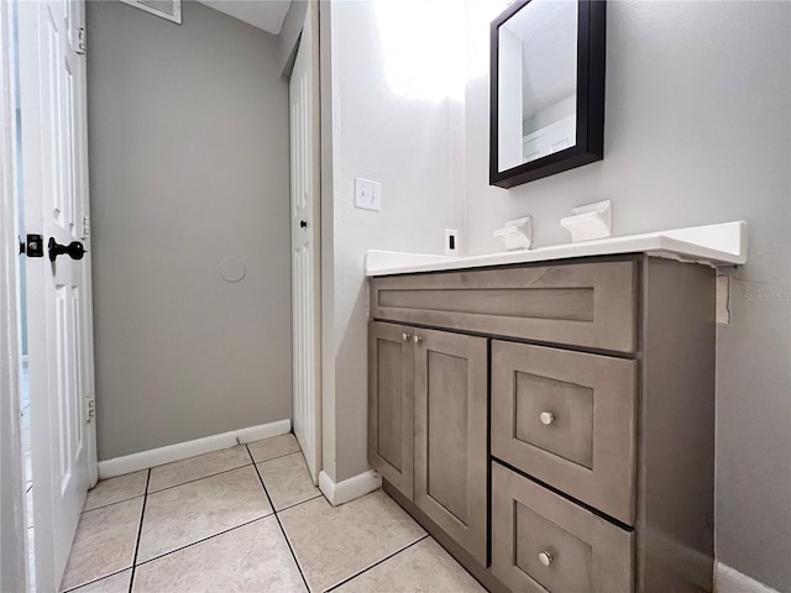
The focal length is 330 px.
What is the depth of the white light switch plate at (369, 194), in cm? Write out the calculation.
Edges: (367, 179), (367, 210)
Physical size: about 12.1 cm
Size in pixels = 210 - 179 = 31 px
Distance from the camera = focal length * physical size / size in pixels = 330 * 12.1 / 31 = 128.8 cm
